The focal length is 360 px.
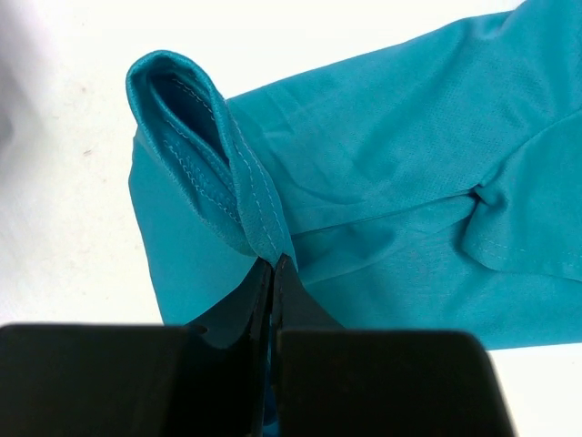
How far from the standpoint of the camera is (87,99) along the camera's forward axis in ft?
0.894

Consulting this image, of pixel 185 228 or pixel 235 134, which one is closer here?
pixel 235 134

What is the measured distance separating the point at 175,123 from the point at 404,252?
157 millimetres

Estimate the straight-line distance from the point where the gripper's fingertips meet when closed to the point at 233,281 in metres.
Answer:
0.097

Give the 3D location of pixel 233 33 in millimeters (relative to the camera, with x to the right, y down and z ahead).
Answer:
(-40, -133, 246)

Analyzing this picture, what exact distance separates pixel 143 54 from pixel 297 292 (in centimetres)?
24.3

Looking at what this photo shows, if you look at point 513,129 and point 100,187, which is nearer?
point 513,129

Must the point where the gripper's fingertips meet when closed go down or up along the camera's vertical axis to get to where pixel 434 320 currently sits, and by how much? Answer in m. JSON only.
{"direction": "down", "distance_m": 0.044}

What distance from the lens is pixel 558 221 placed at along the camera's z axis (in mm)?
206

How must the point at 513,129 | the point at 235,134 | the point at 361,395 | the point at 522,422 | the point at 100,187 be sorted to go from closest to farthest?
the point at 361,395, the point at 235,134, the point at 513,129, the point at 522,422, the point at 100,187

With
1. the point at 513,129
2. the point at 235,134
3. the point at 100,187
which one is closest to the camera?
the point at 235,134

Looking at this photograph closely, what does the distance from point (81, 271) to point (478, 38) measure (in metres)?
0.327

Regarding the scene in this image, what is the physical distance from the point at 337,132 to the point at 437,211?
7.8 centimetres

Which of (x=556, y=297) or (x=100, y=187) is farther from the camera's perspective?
(x=100, y=187)

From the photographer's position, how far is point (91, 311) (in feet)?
0.947

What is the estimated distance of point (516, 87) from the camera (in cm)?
20.2

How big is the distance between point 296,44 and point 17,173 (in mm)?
249

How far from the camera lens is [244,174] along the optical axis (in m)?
0.133

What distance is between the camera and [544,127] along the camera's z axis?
0.658ft

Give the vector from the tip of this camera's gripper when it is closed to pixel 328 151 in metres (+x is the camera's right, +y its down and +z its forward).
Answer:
(0.030, -0.062, 0.074)

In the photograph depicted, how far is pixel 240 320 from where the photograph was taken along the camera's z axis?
7.9cm

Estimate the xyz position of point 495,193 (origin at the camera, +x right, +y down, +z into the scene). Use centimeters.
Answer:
(12.0, -1.8, 20.7)

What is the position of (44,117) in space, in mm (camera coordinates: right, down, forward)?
(-198, -85, 282)

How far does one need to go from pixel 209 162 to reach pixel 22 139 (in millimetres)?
242

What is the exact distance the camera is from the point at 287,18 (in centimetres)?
23.8

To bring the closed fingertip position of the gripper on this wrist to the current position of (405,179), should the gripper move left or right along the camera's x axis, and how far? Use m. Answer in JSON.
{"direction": "right", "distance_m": 0.075}

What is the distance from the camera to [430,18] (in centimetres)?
22.1
